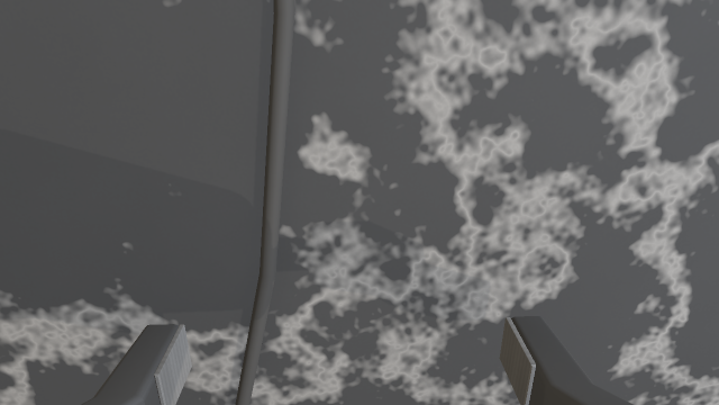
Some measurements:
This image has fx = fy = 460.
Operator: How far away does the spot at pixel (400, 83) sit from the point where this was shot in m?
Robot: 0.109 m
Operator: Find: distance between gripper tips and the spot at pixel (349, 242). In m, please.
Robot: 0.027 m
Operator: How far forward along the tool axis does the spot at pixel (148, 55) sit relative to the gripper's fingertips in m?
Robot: 0.010 m
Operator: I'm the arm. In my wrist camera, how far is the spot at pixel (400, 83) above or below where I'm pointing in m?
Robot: up: 0.067 m
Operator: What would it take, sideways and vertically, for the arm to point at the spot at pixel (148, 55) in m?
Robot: left: 0.044 m, up: 0.074 m
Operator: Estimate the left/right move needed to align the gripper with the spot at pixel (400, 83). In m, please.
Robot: right: 0.014 m
